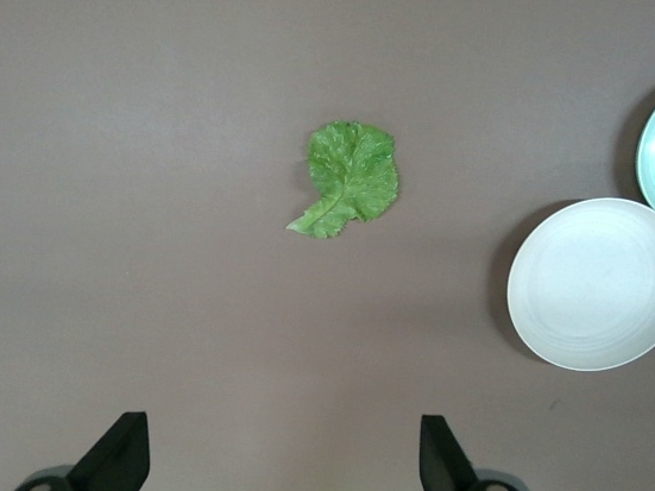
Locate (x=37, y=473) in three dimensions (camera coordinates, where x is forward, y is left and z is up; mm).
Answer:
(666, 442, -347)

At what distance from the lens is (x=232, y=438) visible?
0.655 m

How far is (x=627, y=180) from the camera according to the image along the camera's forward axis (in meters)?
0.597

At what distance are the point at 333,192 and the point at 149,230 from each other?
0.252 m

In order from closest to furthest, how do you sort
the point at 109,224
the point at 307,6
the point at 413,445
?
the point at 307,6, the point at 109,224, the point at 413,445

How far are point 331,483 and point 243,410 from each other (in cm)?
17.1

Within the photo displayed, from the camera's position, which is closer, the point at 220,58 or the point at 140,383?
the point at 220,58

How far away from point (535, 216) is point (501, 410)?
0.898ft

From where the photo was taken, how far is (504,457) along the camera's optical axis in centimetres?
65.4

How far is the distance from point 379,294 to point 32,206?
1.585 feet

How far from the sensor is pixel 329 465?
659mm

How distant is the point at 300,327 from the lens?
629mm

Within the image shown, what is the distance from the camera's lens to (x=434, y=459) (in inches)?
5.06

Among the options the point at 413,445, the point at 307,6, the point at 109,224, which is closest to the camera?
the point at 307,6

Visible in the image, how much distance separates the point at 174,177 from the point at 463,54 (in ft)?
1.297

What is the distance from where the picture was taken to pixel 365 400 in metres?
0.644

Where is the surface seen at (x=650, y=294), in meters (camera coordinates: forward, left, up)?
(0.600, -0.416, -0.063)

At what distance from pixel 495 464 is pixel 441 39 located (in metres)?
0.582

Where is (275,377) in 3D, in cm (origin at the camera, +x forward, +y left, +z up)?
(64.0, 7.4, -18.7)

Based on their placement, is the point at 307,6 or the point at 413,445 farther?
the point at 413,445

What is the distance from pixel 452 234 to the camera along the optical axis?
60.9cm

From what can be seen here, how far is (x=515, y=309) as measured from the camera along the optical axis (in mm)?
598

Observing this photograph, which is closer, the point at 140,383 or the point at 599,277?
the point at 599,277
